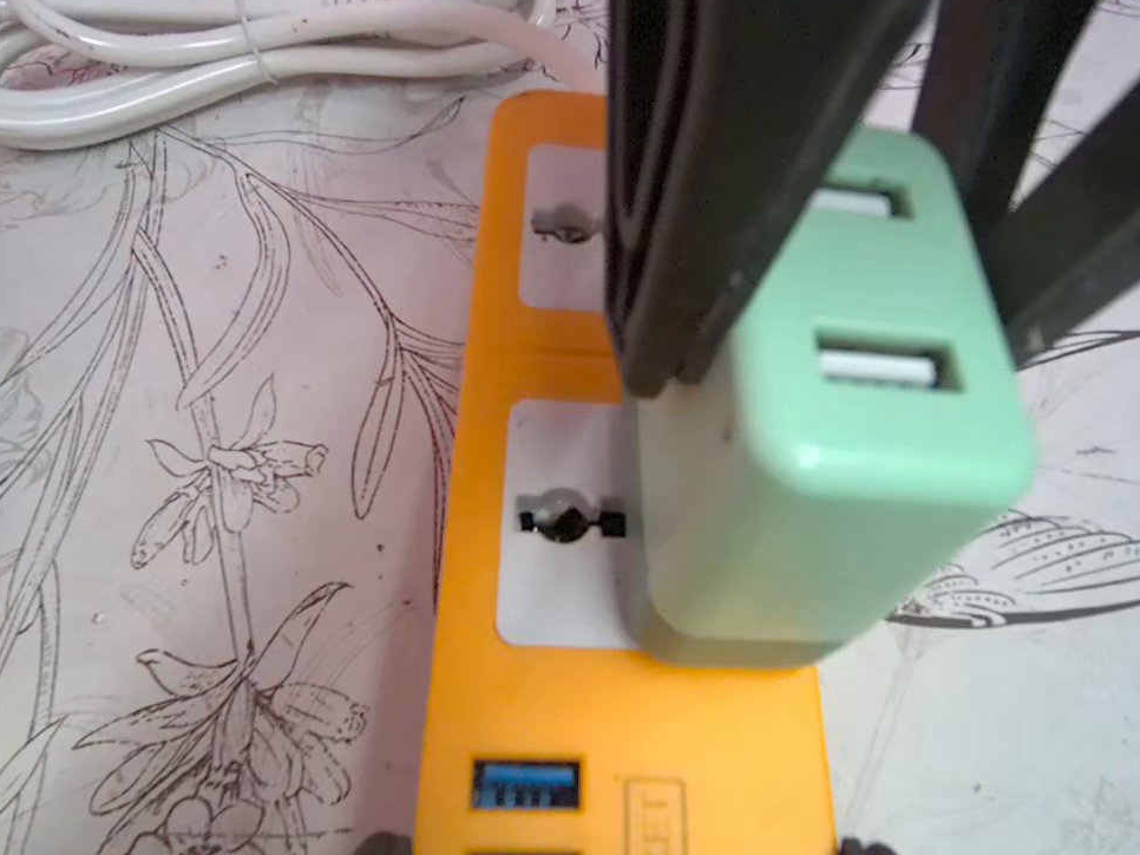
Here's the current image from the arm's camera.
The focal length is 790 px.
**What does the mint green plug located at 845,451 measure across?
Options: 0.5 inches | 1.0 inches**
1.0 inches

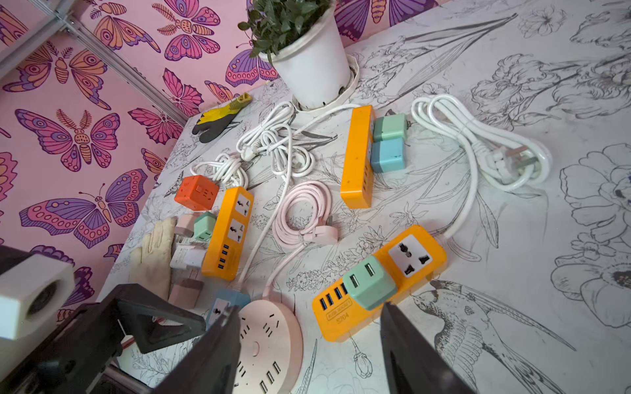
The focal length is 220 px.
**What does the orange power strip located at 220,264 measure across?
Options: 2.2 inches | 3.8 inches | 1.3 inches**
2.2 inches

